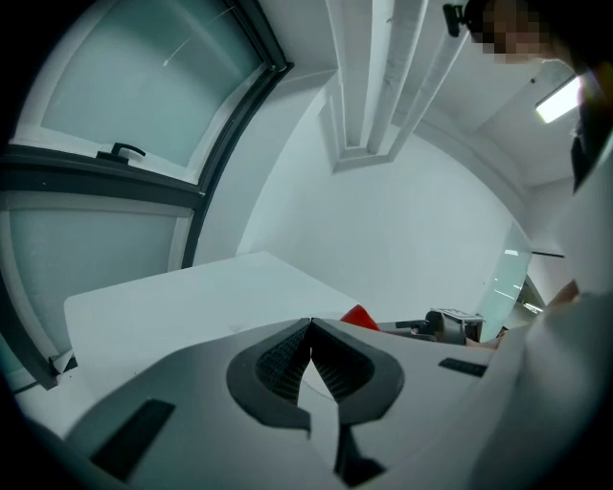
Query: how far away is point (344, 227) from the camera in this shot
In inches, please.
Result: 55.8 inches
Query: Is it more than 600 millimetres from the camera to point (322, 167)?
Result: yes
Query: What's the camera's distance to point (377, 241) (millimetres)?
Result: 1349 millimetres
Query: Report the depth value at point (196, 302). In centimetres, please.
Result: 26.5 centimetres
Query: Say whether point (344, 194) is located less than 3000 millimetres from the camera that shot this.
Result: yes
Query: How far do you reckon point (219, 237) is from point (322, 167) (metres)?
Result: 0.976 metres
